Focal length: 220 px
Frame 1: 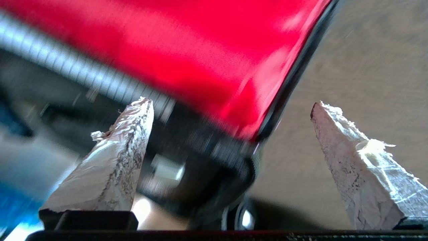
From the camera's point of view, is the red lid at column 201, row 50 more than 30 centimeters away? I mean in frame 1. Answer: no
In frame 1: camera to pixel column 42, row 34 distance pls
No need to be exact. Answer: 15 centimeters
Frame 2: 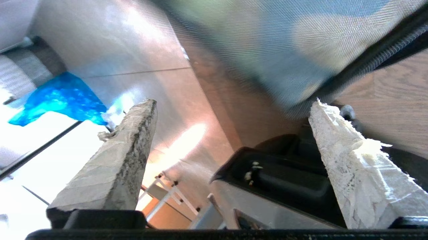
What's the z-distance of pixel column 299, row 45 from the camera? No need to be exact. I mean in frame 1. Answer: 16 centimeters
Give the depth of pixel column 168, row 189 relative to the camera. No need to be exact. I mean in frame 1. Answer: 27 centimeters
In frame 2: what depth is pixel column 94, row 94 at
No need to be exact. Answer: 156 centimeters
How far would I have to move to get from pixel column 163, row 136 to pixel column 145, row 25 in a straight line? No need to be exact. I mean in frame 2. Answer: 67 centimeters
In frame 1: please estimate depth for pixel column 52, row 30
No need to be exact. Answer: 15 centimeters
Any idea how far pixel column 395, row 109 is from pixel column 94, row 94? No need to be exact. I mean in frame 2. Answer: 169 centimeters
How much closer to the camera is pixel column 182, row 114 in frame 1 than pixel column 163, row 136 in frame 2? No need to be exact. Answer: 103 centimeters
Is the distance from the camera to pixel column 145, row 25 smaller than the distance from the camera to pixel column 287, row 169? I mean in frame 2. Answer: no
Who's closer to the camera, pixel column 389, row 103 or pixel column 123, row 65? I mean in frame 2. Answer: pixel column 389, row 103
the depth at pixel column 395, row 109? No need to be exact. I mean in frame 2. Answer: 34 centimeters
